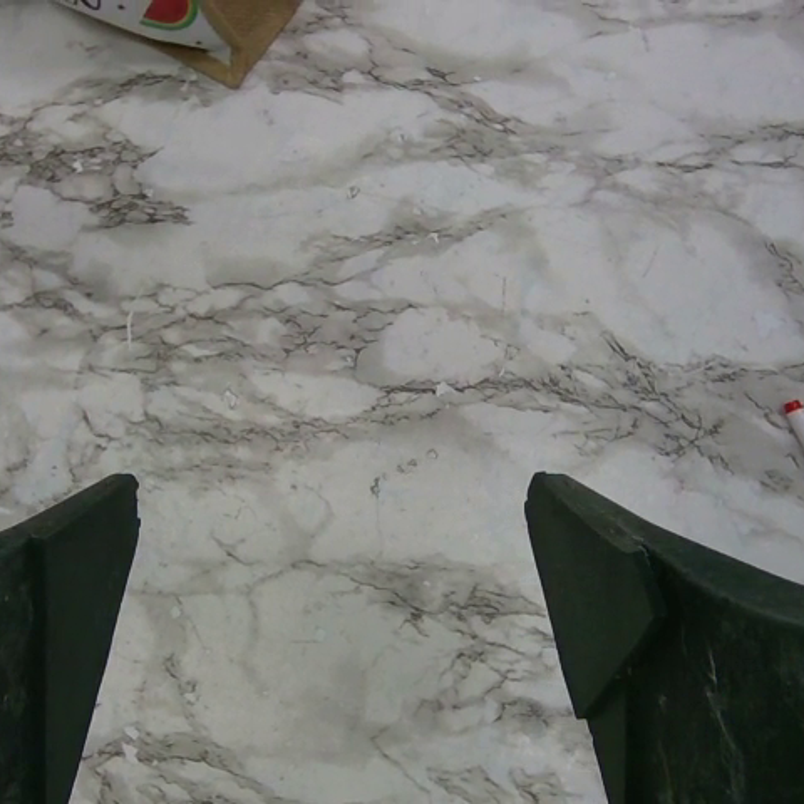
What's the left-right separation from the fingertips to the bag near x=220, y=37?
7.6 centimeters to the left
For this image, determine the depth of the bag.
40.3 centimeters
